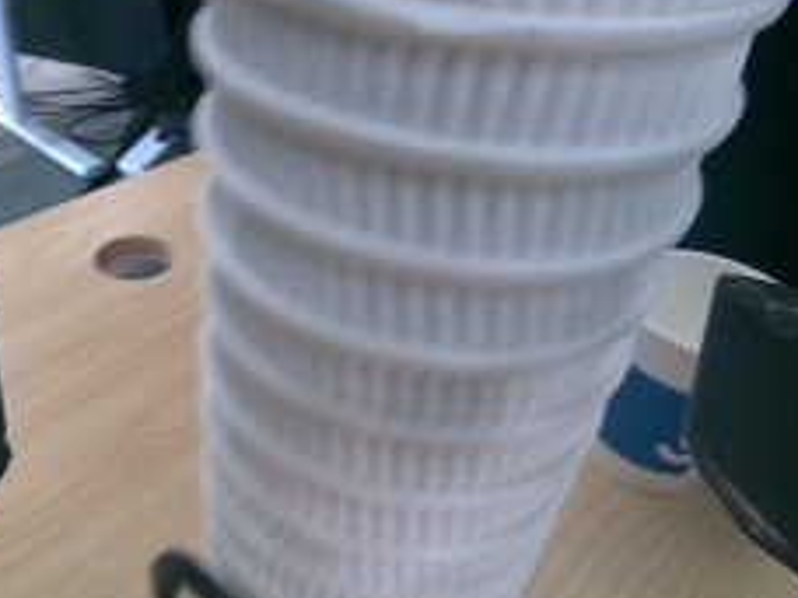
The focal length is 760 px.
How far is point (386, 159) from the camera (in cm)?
8.6
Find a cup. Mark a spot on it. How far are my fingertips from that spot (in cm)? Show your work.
Where the fingertips would meet: pixel (361, 365), depth: about 11.4 cm
Cup: pixel (638, 452), depth: about 33.8 cm
Forward = object depth - fingertip depth = 33.8 - 11.4 = 22.4 cm
Right of the fingertips: about 14.3 cm
Down from the fingertips: about 5.4 cm
Straight-line distance = sqrt(forward^2 + right^2 + down^2) = sqrt(22.4^2 + 14.3^2 + 5.4^2) = 27.1 cm
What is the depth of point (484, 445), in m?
0.117
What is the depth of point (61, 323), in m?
0.418
